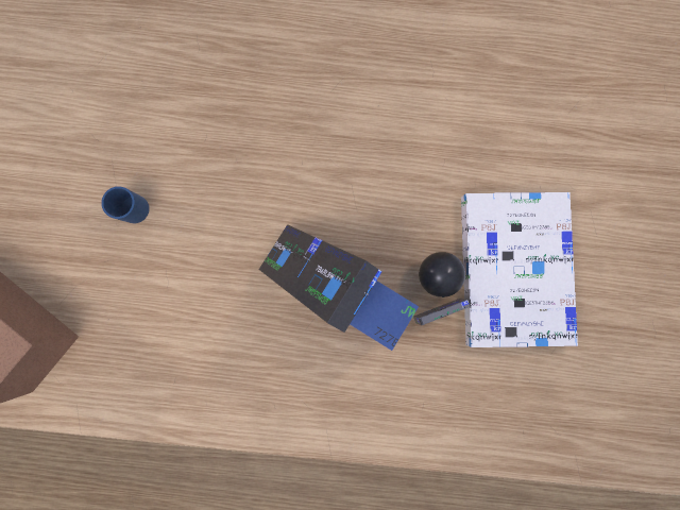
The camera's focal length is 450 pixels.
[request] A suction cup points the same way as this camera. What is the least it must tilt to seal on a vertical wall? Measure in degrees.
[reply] 86
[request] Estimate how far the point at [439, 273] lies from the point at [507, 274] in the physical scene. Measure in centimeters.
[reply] 10
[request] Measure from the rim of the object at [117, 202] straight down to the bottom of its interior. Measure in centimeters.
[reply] 4
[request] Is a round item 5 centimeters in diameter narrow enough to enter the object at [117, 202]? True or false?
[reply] false
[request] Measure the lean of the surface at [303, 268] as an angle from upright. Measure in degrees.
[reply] 35
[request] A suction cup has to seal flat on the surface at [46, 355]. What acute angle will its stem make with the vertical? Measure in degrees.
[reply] 90
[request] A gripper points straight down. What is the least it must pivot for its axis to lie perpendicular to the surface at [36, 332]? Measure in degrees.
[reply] 90
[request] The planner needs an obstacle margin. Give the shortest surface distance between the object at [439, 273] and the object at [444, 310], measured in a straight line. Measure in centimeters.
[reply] 1
